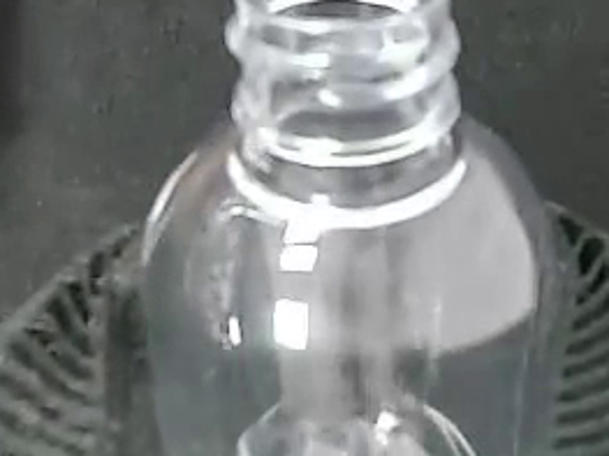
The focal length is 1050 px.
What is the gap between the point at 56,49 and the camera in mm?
203

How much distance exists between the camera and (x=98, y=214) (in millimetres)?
200

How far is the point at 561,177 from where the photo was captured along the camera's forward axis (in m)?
0.202

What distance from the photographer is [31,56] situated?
203mm

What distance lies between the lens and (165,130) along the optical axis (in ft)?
0.663

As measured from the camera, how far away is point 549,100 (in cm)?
20.3

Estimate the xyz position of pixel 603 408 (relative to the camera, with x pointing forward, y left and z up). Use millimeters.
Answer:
(102, -29, -17)

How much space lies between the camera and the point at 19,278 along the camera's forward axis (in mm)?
199

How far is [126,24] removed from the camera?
203 mm

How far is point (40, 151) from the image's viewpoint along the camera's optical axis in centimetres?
20.1
